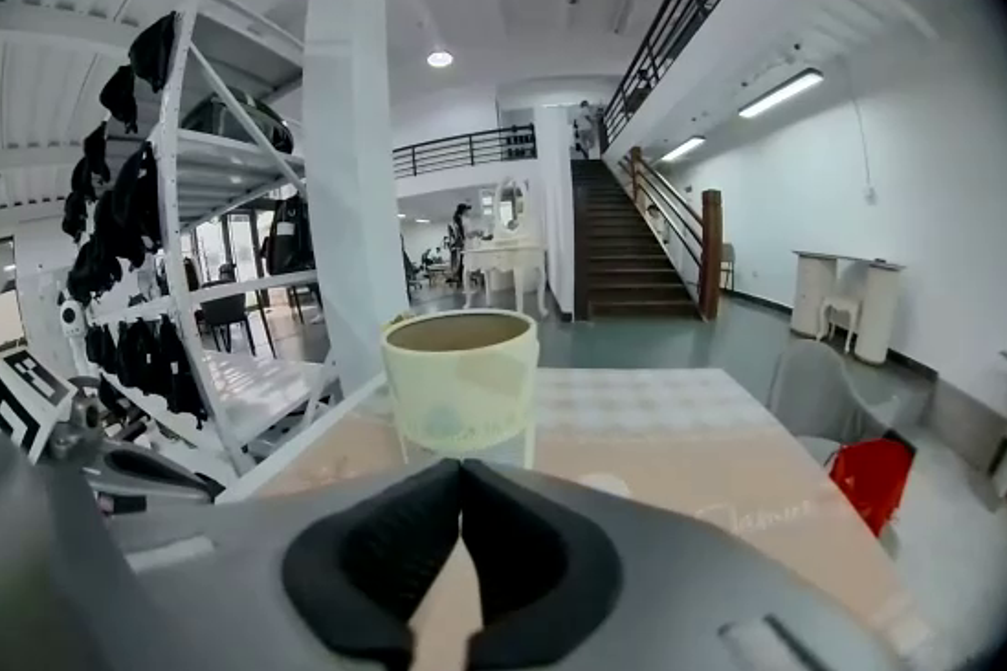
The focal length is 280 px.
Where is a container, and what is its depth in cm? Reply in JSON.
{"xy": [463, 376], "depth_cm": 23.7}
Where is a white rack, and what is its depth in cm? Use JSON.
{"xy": [254, 391], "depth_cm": 92.4}
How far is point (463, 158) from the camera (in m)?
5.427
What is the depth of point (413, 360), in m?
0.244
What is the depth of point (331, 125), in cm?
71.3
